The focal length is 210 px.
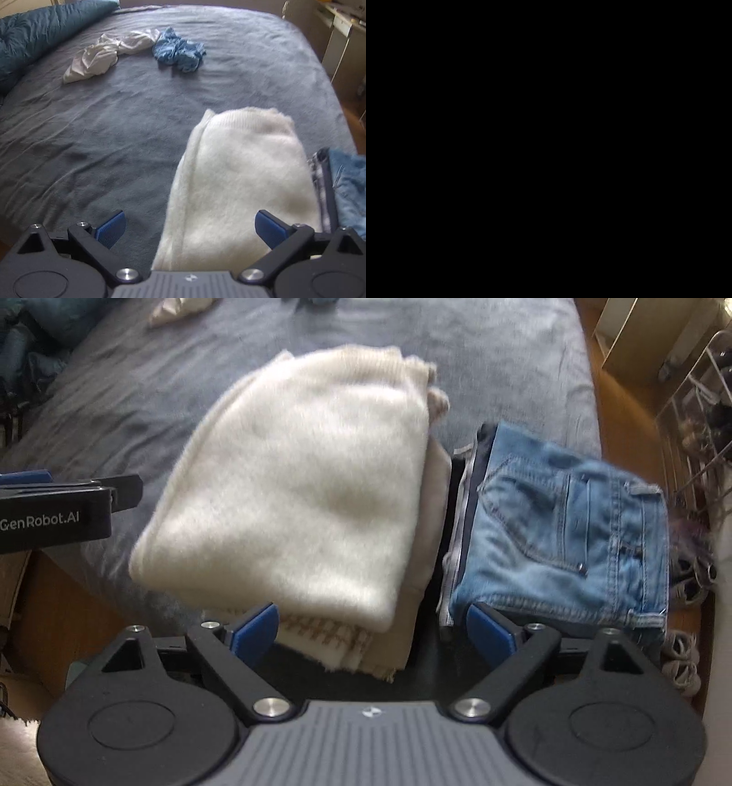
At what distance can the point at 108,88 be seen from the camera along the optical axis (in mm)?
681

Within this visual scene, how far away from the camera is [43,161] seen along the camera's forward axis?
51.9 centimetres

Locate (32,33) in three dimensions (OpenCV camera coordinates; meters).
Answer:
(-0.855, -0.670, 0.849)

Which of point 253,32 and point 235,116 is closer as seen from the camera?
point 235,116

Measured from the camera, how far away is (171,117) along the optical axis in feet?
1.875

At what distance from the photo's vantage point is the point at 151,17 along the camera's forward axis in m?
1.089

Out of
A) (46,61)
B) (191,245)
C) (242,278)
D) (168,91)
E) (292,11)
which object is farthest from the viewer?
(292,11)

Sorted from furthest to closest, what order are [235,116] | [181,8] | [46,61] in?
[181,8] → [46,61] → [235,116]

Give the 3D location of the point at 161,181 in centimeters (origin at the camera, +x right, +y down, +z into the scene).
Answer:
(-4.7, 7.0, 45.8)

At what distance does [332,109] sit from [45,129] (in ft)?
3.195

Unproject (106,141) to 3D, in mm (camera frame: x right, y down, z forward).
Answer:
(-202, -20, 539)

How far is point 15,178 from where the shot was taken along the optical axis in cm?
48.9

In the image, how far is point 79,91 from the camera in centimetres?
68.9

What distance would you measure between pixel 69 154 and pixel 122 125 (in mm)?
167

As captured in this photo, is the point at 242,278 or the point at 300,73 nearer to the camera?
the point at 242,278

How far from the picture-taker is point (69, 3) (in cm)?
104.9

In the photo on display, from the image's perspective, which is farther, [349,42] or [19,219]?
[349,42]

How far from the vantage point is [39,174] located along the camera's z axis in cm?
49.4

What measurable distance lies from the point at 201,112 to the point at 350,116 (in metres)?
1.466

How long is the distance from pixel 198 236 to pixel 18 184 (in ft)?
1.814

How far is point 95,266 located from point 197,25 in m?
1.143

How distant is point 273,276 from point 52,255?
3.28 inches

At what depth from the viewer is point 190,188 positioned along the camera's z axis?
0.286 m
